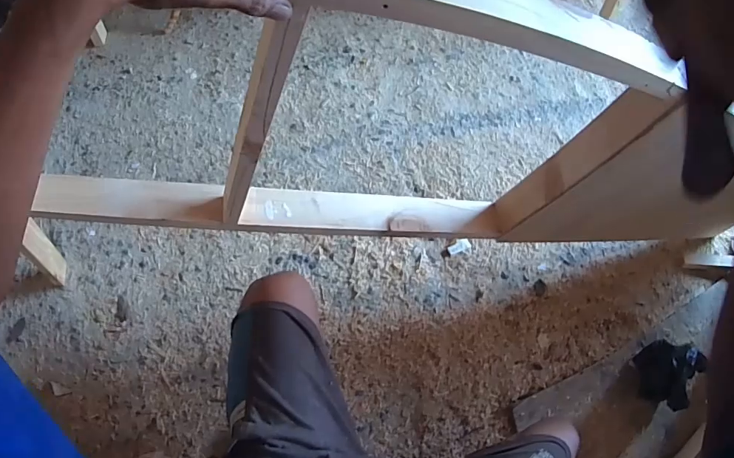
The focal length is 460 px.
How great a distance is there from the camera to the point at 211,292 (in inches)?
38.65

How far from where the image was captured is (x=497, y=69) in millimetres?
1338

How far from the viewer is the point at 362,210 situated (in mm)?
732

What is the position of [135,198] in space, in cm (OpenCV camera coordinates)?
(-32.7, -4.0, 58.4)

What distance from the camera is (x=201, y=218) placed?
0.622m

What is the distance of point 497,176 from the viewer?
3.881 feet

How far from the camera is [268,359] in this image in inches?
24.49

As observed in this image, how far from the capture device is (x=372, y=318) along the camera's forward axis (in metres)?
0.988

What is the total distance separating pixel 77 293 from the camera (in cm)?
93.5

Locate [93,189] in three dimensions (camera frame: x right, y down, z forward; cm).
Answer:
(-39.7, -5.3, 57.5)

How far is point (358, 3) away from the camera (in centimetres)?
29.8

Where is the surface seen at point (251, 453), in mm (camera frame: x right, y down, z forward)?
(-148, 322, 571)

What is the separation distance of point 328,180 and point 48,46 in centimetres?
94.0

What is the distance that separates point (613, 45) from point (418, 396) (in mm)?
777

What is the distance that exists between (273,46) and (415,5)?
115 millimetres

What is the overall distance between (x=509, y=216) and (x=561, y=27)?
477 mm
